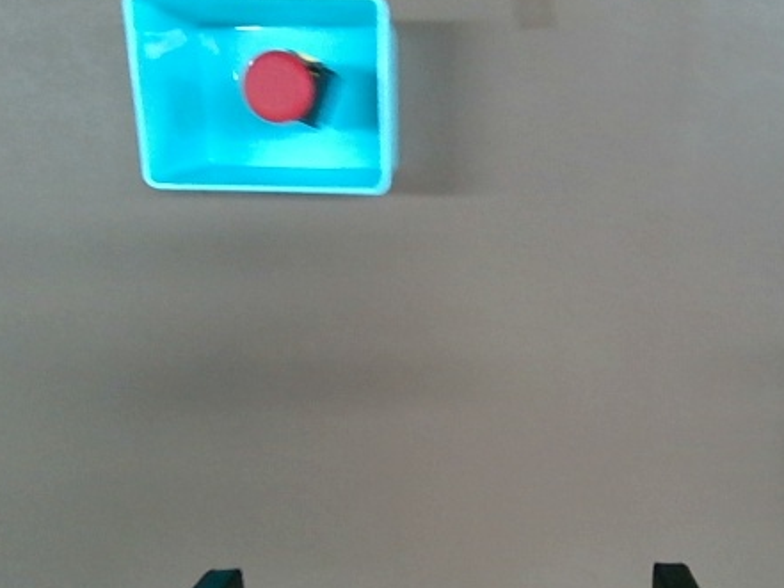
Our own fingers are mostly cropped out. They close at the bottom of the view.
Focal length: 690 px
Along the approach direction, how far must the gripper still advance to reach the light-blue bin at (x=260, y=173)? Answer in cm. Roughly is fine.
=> Roughly 30 centimeters.
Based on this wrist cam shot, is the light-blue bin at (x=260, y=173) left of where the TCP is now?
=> Yes.
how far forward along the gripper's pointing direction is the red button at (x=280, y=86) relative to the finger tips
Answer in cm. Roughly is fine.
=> Roughly 23 centimeters.
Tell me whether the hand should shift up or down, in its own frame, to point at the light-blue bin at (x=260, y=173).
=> Up.
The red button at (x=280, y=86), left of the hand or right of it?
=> Left.
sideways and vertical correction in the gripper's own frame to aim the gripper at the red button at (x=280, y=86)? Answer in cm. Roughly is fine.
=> 11 centimeters to the left, 17 centimeters up.
